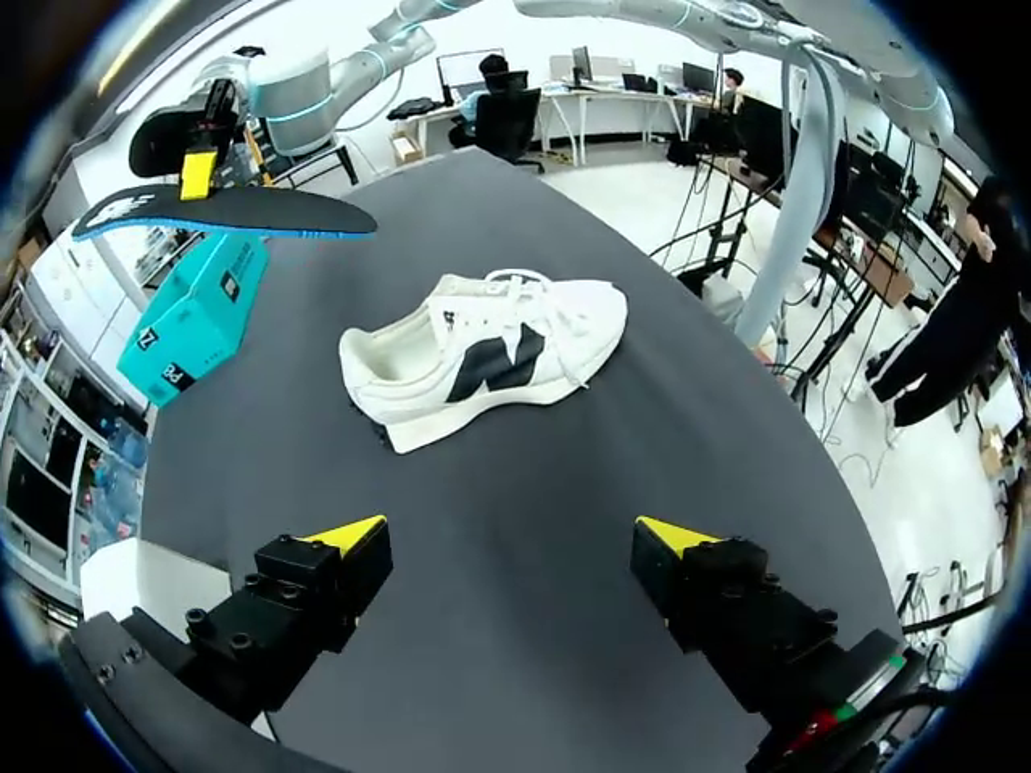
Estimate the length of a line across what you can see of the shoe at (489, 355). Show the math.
Actual span: about 12.1 cm
Endpoints: (464, 279), (506, 403)
Span in pixels = sqrt((506 - 464)^2 + (403 - 279)^2) = 131 px
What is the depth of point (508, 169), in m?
0.720
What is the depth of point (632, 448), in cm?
29.5
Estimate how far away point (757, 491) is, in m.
0.250
